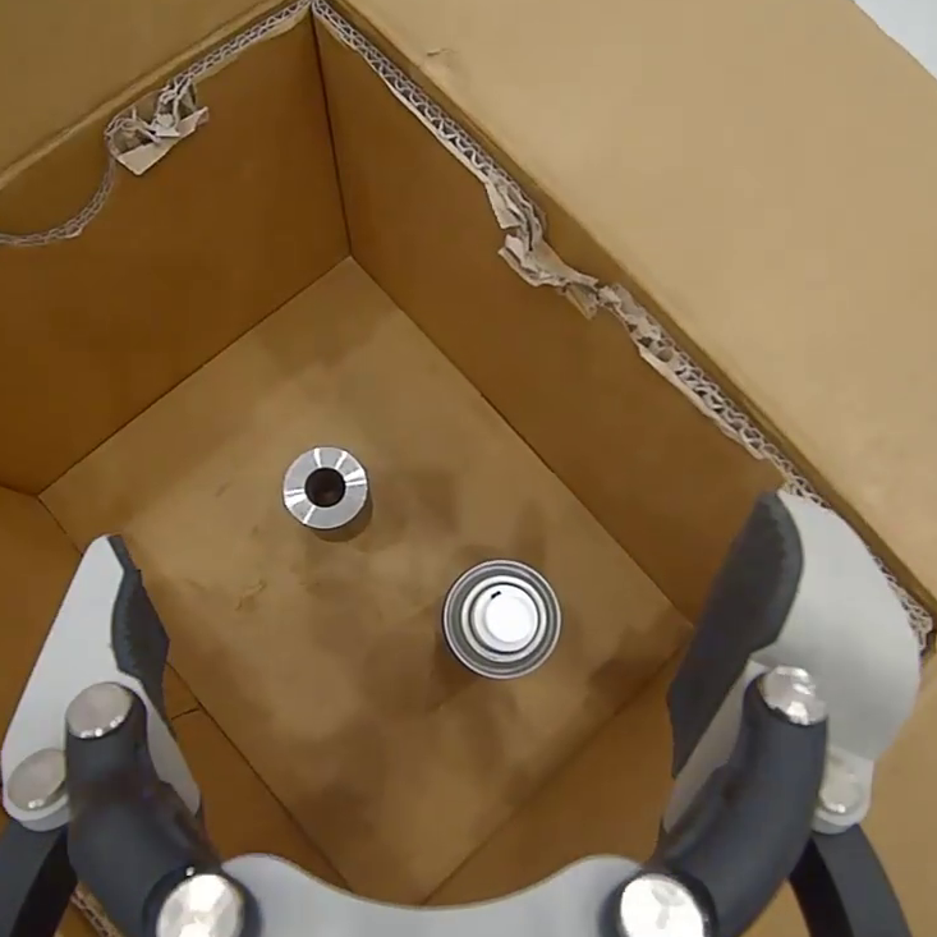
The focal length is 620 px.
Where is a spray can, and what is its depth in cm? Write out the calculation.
Location: (499, 623)
Edges: (441, 619), (561, 619)
Span in the image = 561 - 441 = 120 px
Actual span ~ 4.4 cm
Depth = focal length * actual span / span in the image = 620 * 4.4 / 120 = 22.7 cm
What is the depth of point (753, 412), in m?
0.185
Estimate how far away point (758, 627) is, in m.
0.083
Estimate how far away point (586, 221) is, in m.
0.191
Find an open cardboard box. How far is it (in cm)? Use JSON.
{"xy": [748, 220], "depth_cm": 18.9}
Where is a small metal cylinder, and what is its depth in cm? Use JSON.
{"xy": [324, 490], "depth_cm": 29.5}
